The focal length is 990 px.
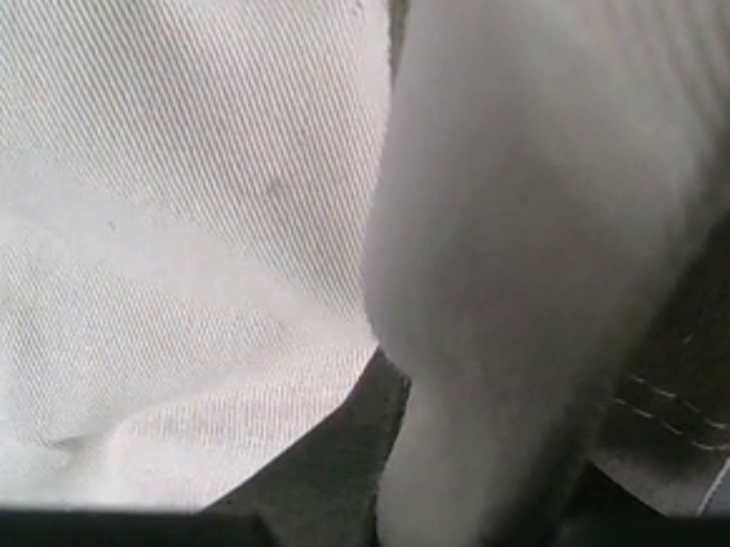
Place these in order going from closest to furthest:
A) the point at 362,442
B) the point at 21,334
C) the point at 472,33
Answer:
the point at 472,33 < the point at 362,442 < the point at 21,334

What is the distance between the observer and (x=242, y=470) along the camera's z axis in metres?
0.17

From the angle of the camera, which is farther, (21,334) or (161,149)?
(21,334)

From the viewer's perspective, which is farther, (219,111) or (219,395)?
(219,395)

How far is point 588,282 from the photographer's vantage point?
6.2 cm

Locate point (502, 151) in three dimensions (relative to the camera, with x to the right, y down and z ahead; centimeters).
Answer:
(0.9, -0.8, 6.4)

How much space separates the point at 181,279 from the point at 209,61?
0.123 feet

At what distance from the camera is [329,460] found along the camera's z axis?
9.3 cm

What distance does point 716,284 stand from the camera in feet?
0.34

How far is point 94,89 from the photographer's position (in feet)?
0.40

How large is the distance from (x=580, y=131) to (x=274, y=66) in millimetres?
63

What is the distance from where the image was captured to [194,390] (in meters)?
0.16

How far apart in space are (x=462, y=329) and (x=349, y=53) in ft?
0.17

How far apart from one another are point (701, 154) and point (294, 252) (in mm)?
83

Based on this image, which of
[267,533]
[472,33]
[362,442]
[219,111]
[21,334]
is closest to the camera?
[267,533]

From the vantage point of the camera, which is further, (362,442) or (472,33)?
(362,442)

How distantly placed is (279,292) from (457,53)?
79 millimetres

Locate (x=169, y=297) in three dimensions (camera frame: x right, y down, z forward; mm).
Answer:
(-28, 3, 146)

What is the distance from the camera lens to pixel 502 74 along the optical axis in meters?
0.06

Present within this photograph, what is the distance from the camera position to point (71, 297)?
152 millimetres

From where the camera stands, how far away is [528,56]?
6.0cm

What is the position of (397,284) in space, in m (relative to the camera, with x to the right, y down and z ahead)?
(0.003, 0.001, 0.078)
